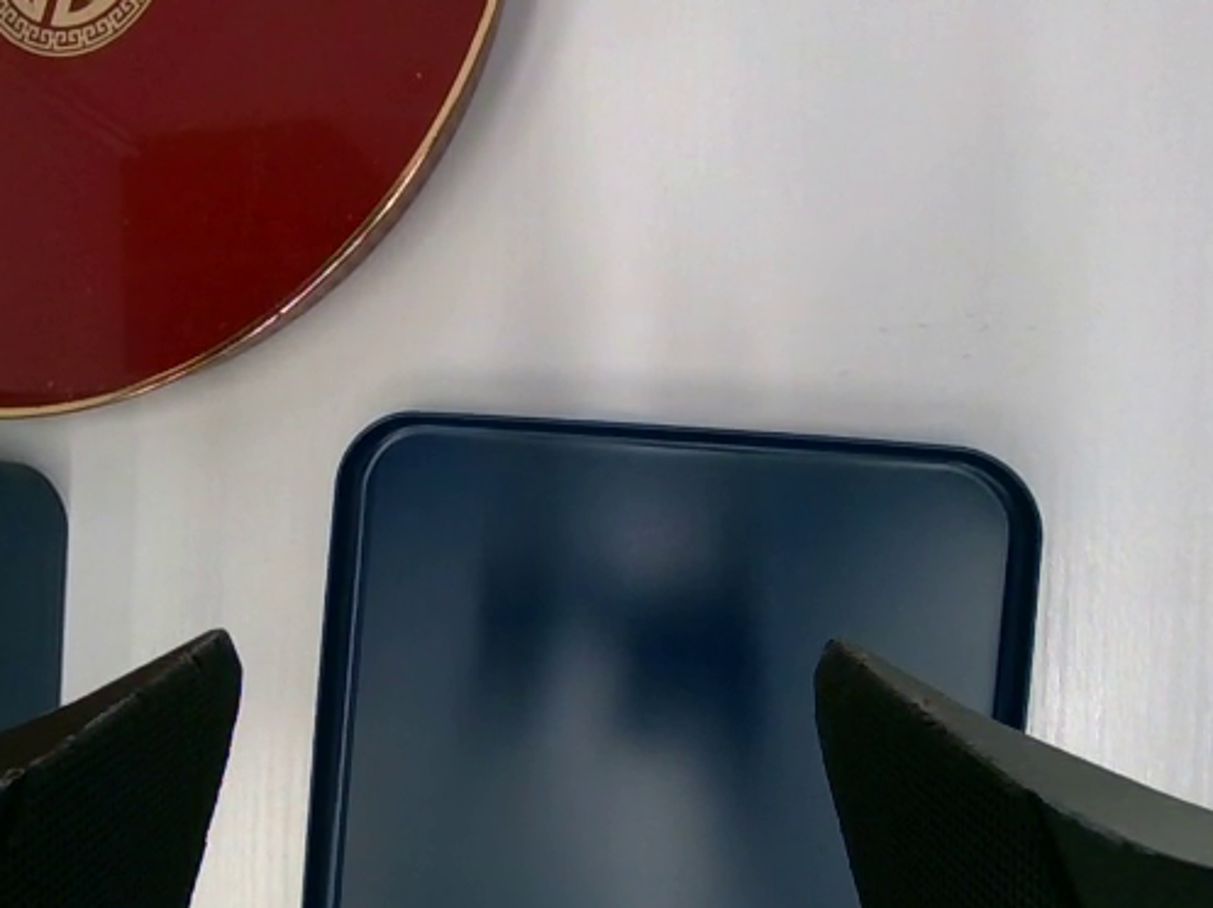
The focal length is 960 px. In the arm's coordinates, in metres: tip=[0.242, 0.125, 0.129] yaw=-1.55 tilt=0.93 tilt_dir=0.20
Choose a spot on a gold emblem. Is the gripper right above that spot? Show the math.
Gold emblem: at (57, 10)
Spot straight below the gripper: (626, 630)
Error right in the picture ≈ -0.177 m
Error up in the picture ≈ 0.190 m
Picture right, in the arm's axes = (cos(yaw), sin(yaw)) = (cos(-1.55), sin(-1.55)) = (0.021, -1.000)
Picture up, in the arm's axes = (-sin(yaw), cos(yaw)) = (1.000, 0.021)
Move = error right * picture right + error up * picture up = -0.177 * (0.021, -1.000) + 0.190 * (1.000, 0.021) = (0.186, 0.181) m
Goal = tip + move = (0.242, 0.125) + (0.186, 0.181) = (0.428, 0.306) m
Distance to move = sqrt(0.186^2 + 0.181^2) = 0.260 m
Lined up (within 0.02 m)? 0.260 >= 0.02, so no
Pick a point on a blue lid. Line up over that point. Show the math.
Blue lid: at (582, 901)
Spot straight below the gripper: (626, 630)
Error right in the picture ≈ -0.013 m
Error up in the picture ≈ -0.076 m
Picture right, in the arm's axes = (cos(yaw), sin(yaw)) = (cos(-1.55), sin(-1.55)) = (0.021, -1.000)
Picture up, in the arm's axes = (-sin(yaw), cos(yaw)) = (1.000, 0.021)
Move = error right * picture right + error up * picture up = -0.013 * (0.021, -1.000) + (-0.076) * (1.000, 0.021) = (-0.076, 0.011) m
Goal = tip + move = (0.242, 0.125) + (-0.076, 0.011) = (0.166, 0.136) m
Distance to move = sqrt((-0.076)^2 + 0.011^2) = 0.077 m
Lined up before moving (within 0.02 m)? 0.077 >= 0.02, so no
